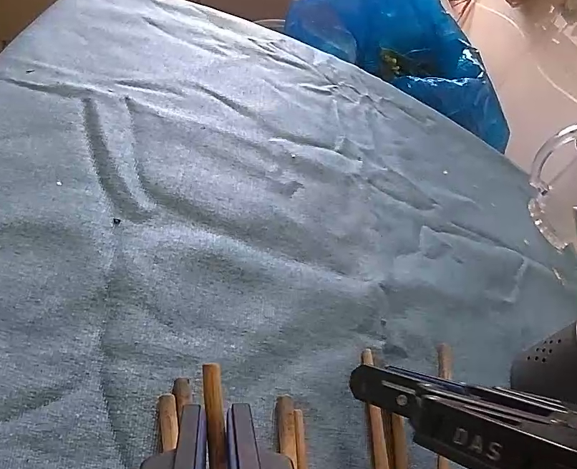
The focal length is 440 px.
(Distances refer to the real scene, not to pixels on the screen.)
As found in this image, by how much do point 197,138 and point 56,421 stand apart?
20.7 centimetres

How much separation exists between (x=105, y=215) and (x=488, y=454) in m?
0.213

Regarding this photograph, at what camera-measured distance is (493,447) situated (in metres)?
0.122

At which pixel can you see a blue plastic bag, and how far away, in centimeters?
(400,33), 74.0 centimeters

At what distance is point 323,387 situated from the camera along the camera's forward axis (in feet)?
0.739

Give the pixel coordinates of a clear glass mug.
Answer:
(572, 183)

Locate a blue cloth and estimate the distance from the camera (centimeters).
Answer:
(92, 226), 21.7 centimeters

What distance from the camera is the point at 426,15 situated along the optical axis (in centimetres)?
70.6

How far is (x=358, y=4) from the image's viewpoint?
0.662 meters

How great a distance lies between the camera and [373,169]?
0.376 meters

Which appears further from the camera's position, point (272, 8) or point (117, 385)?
point (272, 8)

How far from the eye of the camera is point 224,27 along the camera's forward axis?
0.427 m

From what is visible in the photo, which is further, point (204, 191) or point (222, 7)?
point (222, 7)

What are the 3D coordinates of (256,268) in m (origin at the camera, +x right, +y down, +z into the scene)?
(-0.018, 0.019, 0.252)

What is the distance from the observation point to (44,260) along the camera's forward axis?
0.192 metres

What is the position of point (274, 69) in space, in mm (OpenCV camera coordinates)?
(-9, -163, 413)

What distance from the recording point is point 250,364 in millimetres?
213

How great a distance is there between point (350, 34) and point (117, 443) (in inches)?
28.18

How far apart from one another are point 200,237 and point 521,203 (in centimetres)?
45.4

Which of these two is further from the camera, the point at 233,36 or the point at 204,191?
the point at 233,36
